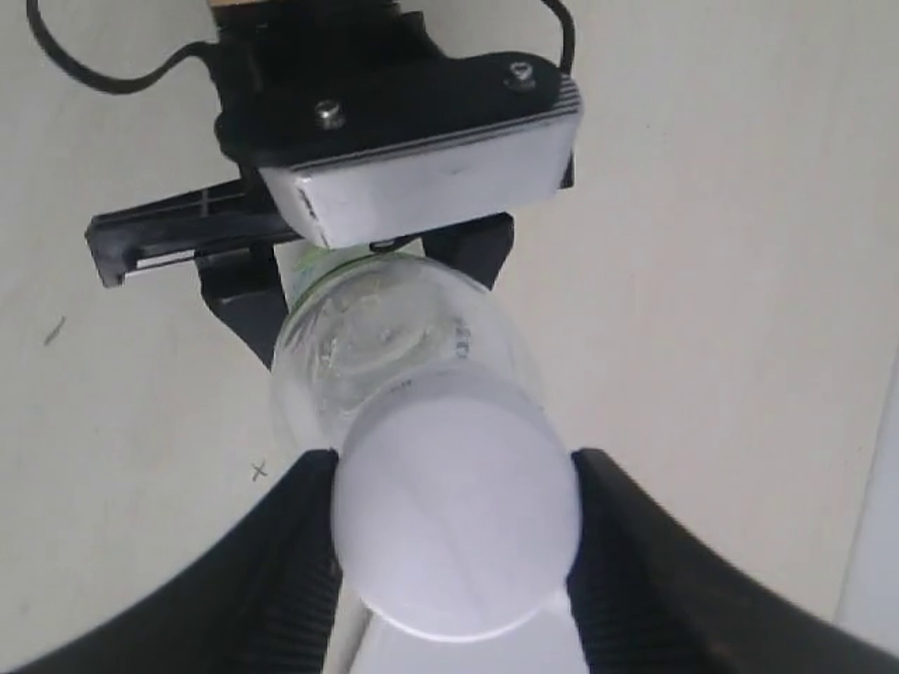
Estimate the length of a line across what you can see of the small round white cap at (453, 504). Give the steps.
True size ≈ 3.6 cm
Endpoints: (333, 520), (577, 489)
Size in pixels = √((577 - 333)² + (520 - 489)²) = 246 px
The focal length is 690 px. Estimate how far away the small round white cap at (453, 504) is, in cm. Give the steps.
Depth = focal length · true size / size in pixels = 690 · 3.6 / 246 = 10.1 cm
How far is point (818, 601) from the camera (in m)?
0.44
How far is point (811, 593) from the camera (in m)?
0.44
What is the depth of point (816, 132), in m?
0.44
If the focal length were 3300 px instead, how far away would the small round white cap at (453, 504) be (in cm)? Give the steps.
Depth = focal length · true size / size in pixels = 3300 · 3.6 / 246 = 48.3 cm
